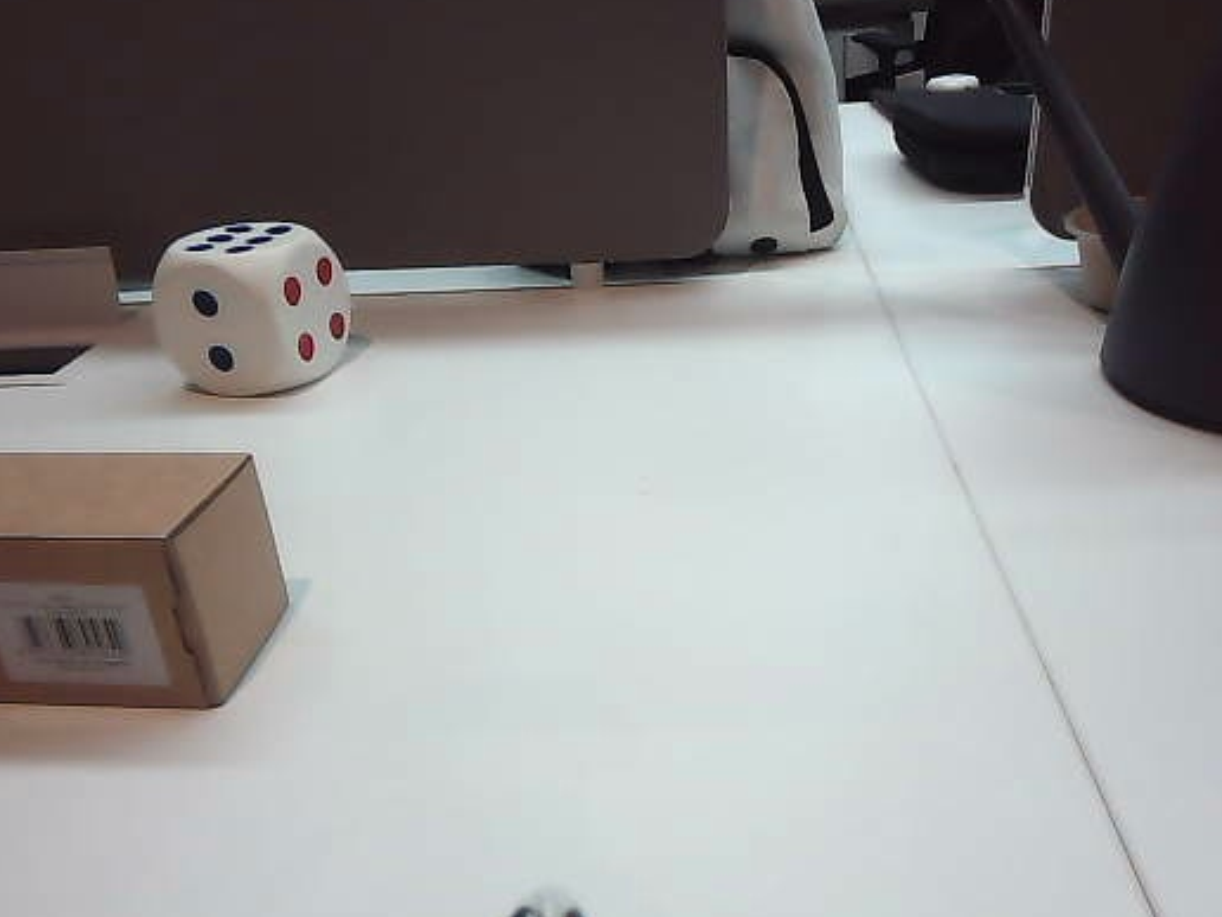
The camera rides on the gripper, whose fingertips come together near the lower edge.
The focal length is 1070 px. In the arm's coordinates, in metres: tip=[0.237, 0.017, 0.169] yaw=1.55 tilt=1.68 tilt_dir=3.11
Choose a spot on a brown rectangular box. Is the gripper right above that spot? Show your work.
Brown rectangular box: pixel (43, 579)
Spot straight below the gripper: below the image
Gap right in the image ≈ -0.199 m
Gap up in the image ≈ 0.233 m
Image right, in the arm's axes = (cos(yaw), sin(yaw)) = (cos(1.55), sin(1.55)) = (0.021, 1.000)
Image up, in the arm's axes = (-sin(yaw), cos(yaw)) = (-1.000, 0.021)
Move = gap right · image right + gap up · image up = -0.199 · (0.021, 1.000) + 0.233 · (-1.000, 0.021) = (-0.237, -0.194) m
New position = tip + move = (0.237, 0.017) + (-0.237, -0.194) = (0.000, -0.177) m
Length of the move = √((-0.237)² + (-0.194)²) = 0.306 m
Lined up (within 0.02 m)? 0.306 ≥ 0.02, so no
